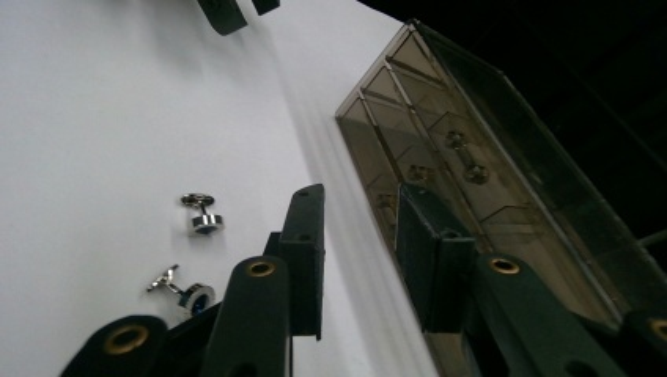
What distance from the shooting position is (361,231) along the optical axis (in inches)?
9.68

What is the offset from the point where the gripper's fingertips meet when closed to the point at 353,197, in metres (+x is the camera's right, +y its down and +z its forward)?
(0.007, 0.000, 0.150)

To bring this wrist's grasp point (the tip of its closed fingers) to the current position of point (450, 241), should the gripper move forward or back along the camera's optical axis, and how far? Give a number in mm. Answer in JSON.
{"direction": "back", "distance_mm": 39}

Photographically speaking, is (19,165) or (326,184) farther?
(326,184)

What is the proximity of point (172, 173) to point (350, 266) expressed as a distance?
0.12m

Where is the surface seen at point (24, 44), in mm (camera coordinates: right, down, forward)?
(-166, -78, 184)

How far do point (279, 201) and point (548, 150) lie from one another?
0.738 feet

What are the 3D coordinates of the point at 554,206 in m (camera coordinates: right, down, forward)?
(0.171, 0.014, 0.262)

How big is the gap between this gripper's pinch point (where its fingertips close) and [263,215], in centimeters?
10.8

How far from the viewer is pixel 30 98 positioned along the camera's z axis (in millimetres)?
169

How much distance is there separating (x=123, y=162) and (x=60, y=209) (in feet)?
0.12

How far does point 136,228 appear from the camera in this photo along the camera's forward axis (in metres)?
0.16

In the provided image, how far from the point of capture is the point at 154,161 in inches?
7.39

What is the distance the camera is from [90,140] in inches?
6.86

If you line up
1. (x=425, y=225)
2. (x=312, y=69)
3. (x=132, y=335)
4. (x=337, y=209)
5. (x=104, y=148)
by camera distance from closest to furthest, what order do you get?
1. (x=132, y=335)
2. (x=425, y=225)
3. (x=104, y=148)
4. (x=337, y=209)
5. (x=312, y=69)

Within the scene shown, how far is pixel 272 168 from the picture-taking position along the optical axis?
23.5 centimetres

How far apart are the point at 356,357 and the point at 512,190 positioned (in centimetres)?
12.4

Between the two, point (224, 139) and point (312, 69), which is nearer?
point (224, 139)

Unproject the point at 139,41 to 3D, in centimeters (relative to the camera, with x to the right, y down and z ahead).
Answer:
(-13.2, -10.0, 23.2)

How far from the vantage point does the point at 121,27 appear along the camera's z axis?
0.755 ft

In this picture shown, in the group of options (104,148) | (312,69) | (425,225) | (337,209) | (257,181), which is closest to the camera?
(425,225)

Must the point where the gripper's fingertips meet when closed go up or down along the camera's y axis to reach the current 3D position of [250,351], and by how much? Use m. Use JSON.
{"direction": "down", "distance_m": 0.017}

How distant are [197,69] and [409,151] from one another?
16.4 centimetres

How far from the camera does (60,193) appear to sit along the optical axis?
0.15 meters

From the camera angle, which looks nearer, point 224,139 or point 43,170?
point 43,170

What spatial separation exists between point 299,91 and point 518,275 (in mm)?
271

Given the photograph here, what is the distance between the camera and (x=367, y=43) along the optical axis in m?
0.46
